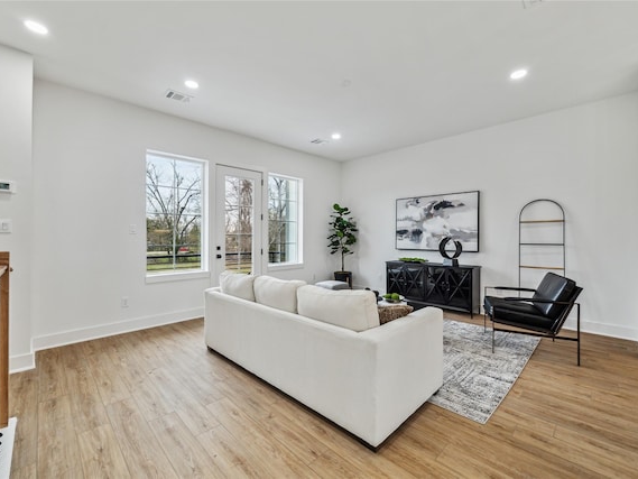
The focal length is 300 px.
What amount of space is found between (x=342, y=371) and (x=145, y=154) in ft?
12.0

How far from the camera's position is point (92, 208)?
3448mm

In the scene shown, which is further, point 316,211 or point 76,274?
point 316,211

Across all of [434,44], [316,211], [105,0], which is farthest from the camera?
[316,211]

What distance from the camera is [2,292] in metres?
1.89

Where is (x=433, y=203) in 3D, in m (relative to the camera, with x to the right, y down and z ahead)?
(1.91, -0.60, 5.06)

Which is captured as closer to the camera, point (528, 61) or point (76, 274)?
point (528, 61)

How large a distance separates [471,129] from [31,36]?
5.13m

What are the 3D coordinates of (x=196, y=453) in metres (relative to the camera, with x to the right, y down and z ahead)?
(-0.68, 1.18, 1.66)

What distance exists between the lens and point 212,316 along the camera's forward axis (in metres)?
2.97

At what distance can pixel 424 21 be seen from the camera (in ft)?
7.57

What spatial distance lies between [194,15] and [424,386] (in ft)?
10.3

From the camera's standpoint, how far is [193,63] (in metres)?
2.84

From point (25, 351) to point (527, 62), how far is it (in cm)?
527

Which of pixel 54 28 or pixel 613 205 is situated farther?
pixel 613 205

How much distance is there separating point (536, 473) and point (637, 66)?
3731 mm

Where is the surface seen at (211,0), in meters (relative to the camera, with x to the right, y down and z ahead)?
(-0.75, -1.66, 2.10)

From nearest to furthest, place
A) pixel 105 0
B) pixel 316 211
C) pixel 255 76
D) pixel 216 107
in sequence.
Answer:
pixel 105 0 < pixel 255 76 < pixel 216 107 < pixel 316 211

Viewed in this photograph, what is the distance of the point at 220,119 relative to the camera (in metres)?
4.19

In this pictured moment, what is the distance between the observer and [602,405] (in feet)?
7.03

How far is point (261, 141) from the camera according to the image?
514 cm

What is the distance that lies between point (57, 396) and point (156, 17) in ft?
9.55

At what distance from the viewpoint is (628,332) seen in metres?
3.49
